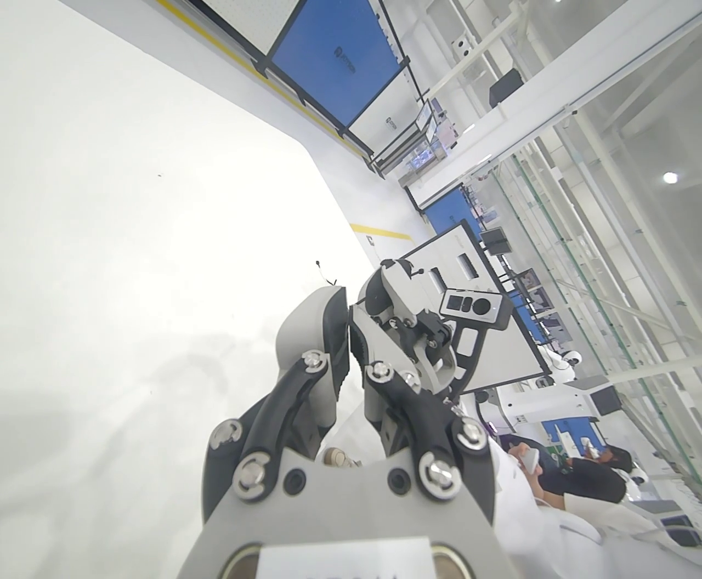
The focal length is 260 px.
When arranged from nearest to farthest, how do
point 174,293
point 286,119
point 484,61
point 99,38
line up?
point 174,293
point 99,38
point 286,119
point 484,61

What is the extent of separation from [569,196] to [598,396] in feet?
10.616

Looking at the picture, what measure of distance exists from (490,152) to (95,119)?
393.8cm

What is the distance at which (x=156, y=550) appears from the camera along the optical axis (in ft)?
0.497

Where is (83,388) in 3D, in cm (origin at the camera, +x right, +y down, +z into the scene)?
(-17.6, 5.4, 16.1)

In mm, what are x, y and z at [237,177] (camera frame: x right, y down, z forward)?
(-169, -197, 374)

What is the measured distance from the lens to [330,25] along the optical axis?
6.038 ft

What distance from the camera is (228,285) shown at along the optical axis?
282 mm

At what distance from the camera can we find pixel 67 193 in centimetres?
20.0

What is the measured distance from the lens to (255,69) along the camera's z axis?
189.8 centimetres

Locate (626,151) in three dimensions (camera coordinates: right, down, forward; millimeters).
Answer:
(3483, -1960, 2967)

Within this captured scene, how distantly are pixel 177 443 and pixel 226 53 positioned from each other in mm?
2464

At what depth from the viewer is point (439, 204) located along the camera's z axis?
4136 millimetres

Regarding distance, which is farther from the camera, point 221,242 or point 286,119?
point 286,119

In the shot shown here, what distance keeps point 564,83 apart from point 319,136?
2.643 m

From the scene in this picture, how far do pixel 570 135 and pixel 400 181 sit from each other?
7.622ft

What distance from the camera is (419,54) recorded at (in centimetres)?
362.5

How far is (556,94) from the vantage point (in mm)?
2575

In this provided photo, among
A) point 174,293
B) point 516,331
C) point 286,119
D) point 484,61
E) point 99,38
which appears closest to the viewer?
point 174,293

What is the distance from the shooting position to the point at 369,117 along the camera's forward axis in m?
2.887

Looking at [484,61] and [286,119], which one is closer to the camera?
[286,119]

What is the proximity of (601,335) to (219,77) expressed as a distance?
566.3cm
